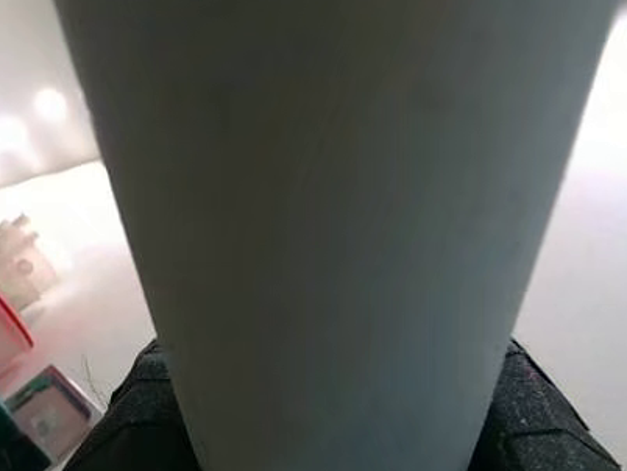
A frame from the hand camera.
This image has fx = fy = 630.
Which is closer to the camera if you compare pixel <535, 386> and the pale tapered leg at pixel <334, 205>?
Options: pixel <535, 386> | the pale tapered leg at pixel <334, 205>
the pale tapered leg at pixel <334, 205>
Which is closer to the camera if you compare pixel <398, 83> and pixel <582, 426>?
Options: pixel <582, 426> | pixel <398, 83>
pixel <398, 83>
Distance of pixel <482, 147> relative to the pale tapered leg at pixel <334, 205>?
0.5 inches
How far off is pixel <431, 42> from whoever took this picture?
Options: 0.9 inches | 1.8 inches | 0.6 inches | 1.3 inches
1.8 inches
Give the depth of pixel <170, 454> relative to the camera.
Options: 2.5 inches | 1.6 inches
2.5 inches
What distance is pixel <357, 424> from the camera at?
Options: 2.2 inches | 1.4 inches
2.2 inches
